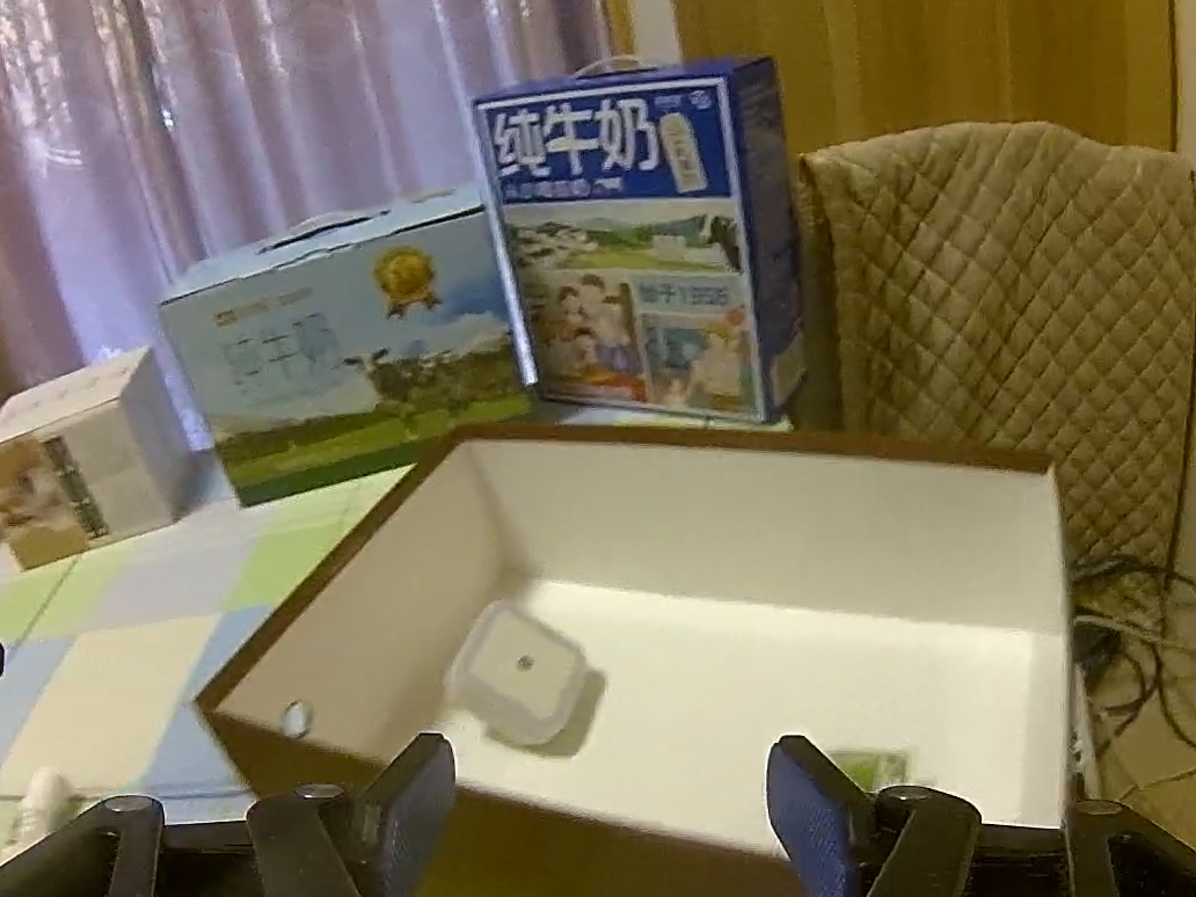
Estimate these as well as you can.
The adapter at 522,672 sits 447 mm from the camera.
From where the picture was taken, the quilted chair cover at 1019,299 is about 717 mm away.
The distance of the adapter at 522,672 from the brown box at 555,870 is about 163 mm.
